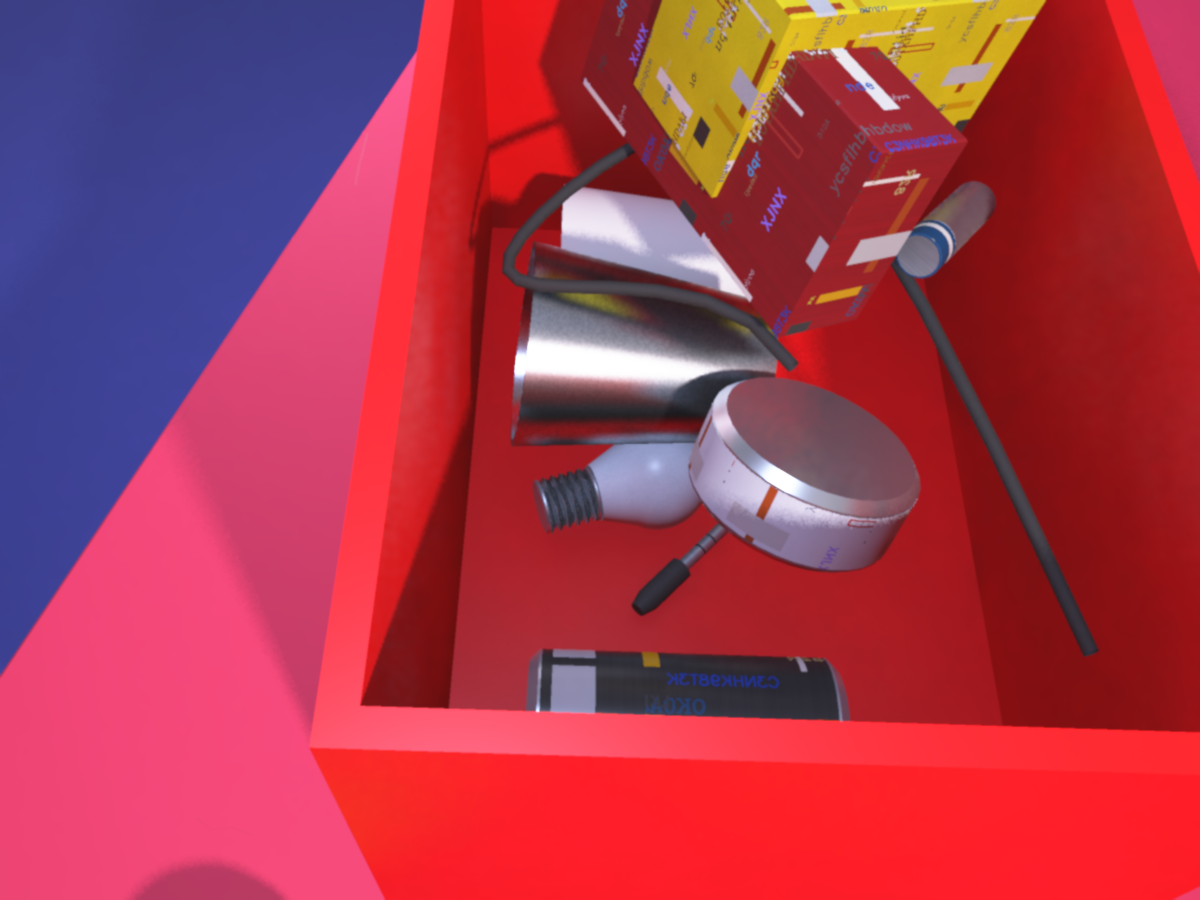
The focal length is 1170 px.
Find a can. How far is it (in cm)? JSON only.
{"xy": [802, 475], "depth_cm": 41.7}
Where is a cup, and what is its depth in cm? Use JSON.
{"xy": [623, 358], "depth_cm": 46.7}
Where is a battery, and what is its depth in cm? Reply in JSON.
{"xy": [946, 229], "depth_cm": 45.1}
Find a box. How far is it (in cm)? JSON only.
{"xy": [794, 171], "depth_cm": 40.0}
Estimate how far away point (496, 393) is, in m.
0.591
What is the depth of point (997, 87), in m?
0.543
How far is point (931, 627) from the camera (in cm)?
53.1
